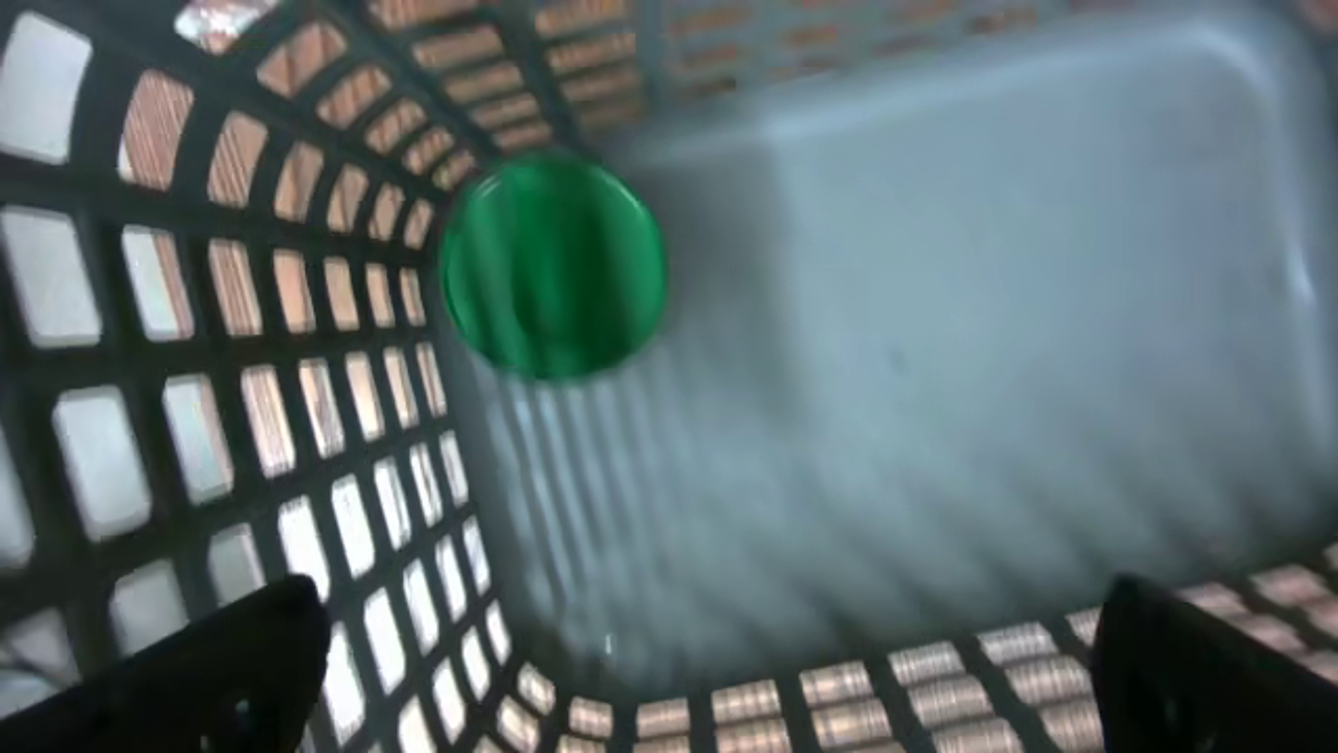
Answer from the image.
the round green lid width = 64 mm
